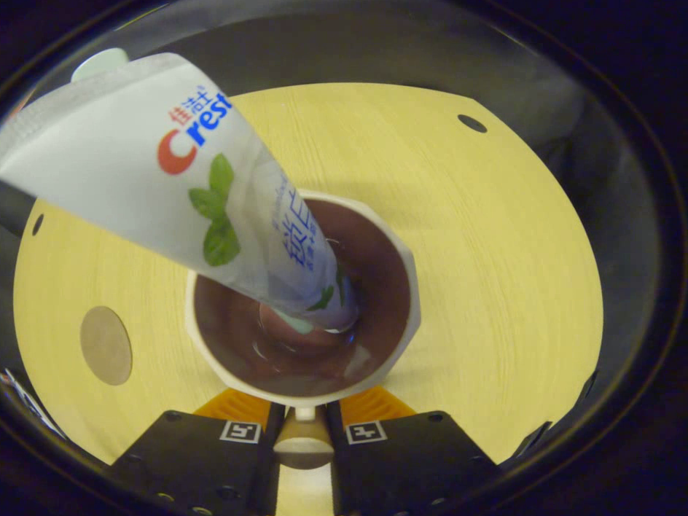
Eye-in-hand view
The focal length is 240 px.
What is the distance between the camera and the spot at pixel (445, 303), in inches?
Around 7.7 in

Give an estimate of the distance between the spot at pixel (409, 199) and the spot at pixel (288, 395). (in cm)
Around 21.5 cm

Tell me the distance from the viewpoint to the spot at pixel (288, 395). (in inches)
Around 2.9 in

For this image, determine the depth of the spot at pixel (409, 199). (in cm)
Around 22.4 cm

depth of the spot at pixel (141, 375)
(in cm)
Around 13.3 cm

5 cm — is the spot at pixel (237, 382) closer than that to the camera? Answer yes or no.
No

